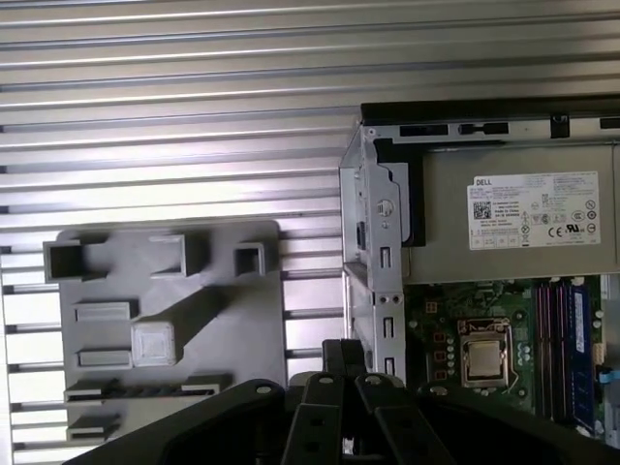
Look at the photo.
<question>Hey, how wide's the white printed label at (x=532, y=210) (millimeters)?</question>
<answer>approximately 43 mm</answer>
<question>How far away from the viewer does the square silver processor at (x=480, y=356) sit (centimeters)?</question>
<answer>approximately 36.1 cm</answer>
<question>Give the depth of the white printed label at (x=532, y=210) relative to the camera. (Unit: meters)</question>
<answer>approximately 0.221 m</answer>
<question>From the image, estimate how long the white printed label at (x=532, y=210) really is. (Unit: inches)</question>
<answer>approximately 3.0 in</answer>
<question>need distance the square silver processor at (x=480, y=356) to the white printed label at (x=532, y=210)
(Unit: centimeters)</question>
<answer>approximately 19.4 cm</answer>
